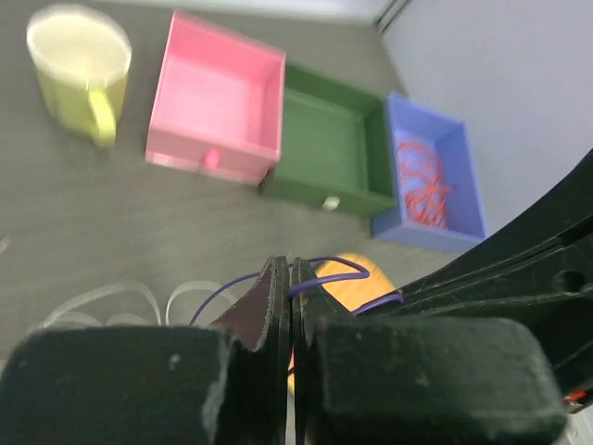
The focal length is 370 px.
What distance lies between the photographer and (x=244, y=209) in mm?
475

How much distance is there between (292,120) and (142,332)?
55.4 centimetres

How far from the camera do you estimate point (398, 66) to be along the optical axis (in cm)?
78.1

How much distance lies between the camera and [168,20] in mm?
525

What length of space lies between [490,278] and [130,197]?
0.390 m

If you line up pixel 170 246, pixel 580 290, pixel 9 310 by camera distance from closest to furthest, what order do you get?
pixel 580 290
pixel 9 310
pixel 170 246

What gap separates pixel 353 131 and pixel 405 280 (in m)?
0.258

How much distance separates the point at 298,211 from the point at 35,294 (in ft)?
1.031

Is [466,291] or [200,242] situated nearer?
[466,291]

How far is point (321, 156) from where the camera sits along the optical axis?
1.843 feet

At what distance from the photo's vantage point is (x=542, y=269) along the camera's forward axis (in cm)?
13.0

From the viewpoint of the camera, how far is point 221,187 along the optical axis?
1.547 ft

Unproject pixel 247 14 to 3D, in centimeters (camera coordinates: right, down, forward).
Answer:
(-8.3, -35.0, 60.1)

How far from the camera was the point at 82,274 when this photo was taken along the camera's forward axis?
14.57 inches

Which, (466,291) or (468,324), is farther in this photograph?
(466,291)

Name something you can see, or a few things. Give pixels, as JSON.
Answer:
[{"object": "purple strand", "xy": [335, 276]}]

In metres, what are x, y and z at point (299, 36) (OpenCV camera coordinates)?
(0.004, -0.331, 0.637)

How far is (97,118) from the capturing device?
0.331 metres
